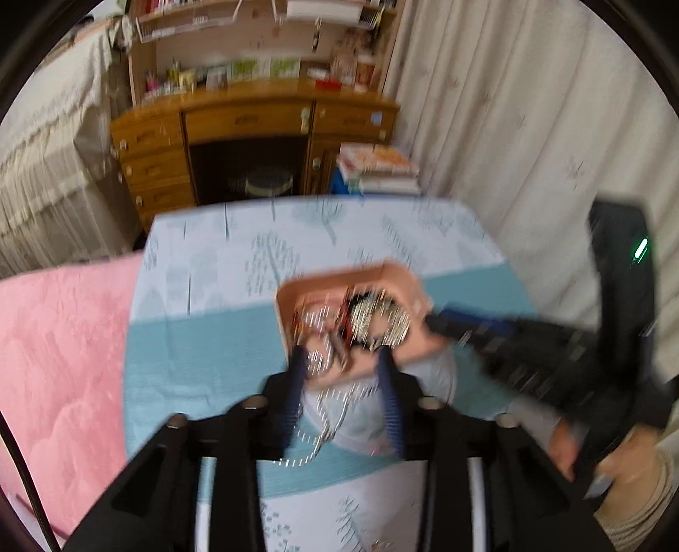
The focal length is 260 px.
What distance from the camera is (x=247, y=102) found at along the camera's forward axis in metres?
0.73

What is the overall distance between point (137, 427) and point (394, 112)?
119.4 cm

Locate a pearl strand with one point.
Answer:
(327,418)

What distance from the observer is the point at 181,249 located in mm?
358

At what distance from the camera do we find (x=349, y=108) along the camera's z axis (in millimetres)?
832

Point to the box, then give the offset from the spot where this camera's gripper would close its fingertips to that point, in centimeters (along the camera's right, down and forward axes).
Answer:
(322, 283), offset (-2.0, -4.2, 19.6)

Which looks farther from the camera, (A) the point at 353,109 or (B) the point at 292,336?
(A) the point at 353,109

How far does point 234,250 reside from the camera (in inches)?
14.62

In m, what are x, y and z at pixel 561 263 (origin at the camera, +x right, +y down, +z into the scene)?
(0.481, -0.054, 0.407)

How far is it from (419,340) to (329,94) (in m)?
0.95

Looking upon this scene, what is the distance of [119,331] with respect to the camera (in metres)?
0.38

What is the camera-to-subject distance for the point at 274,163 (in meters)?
1.24

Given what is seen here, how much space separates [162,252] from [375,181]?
2.323 ft

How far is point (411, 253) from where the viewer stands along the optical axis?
423mm

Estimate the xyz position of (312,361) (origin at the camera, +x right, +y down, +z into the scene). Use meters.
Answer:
(-0.030, 0.083, 0.288)

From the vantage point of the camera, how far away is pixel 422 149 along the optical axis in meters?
0.86

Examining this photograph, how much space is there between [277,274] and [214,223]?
15.8 cm

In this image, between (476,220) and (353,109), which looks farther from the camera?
(353,109)
